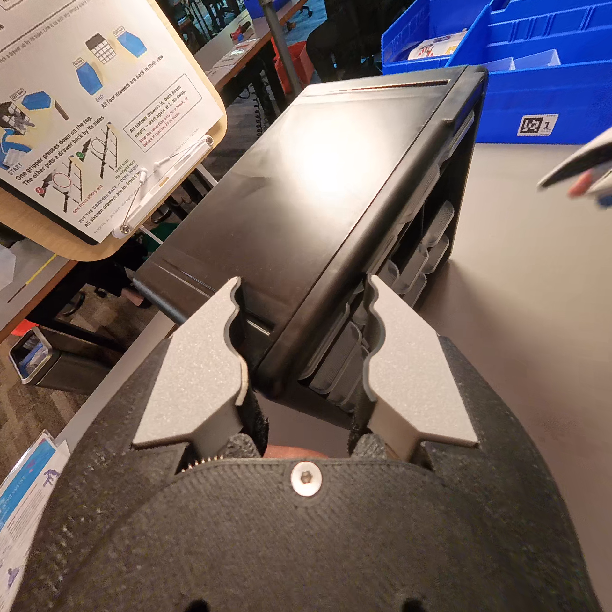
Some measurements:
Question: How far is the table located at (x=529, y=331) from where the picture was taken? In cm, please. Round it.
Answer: 28 cm.

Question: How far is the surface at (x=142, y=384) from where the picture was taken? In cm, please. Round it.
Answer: 7 cm.

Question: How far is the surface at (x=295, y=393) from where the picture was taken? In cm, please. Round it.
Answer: 14 cm.

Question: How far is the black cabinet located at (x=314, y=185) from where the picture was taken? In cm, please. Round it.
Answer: 18 cm.

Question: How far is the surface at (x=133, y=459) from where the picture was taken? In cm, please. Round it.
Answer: 6 cm.

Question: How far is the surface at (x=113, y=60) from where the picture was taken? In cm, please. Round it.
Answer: 32 cm.

